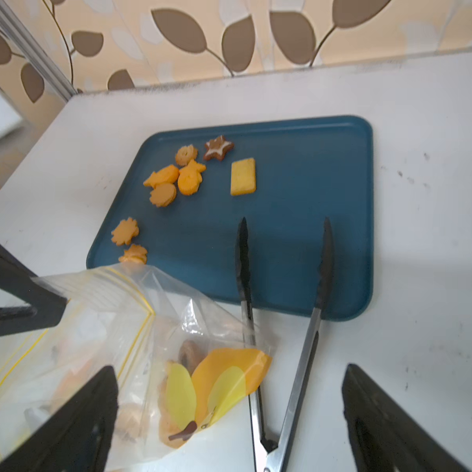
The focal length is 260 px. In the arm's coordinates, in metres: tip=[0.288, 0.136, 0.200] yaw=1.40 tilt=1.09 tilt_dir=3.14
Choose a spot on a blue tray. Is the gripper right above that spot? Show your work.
Blue tray: at (312, 195)
Where the gripper would land: (286, 408)
Gap right in the picture ≈ 0.059 m
Gap up in the picture ≈ 0.216 m
Picture right, in the arm's axes = (cos(yaw), sin(yaw)) = (cos(1.40), sin(1.40)) = (0.170, 0.985)
Picture up, in the arm's axes = (-sin(yaw), cos(yaw)) = (-0.985, 0.170)
Move = gap right × picture right + gap up × picture up = 0.059 × (0.170, 0.985) + 0.216 × (-0.985, 0.170) = (-0.203, 0.095) m
New position = tip + move = (0.288, 0.136) + (-0.203, 0.095) = (0.085, 0.231) m
Length of the move = √((-0.203)² + 0.095²) = 0.224 m
Lined up (within 0.02 m)? 0.224 ≥ 0.02, so no
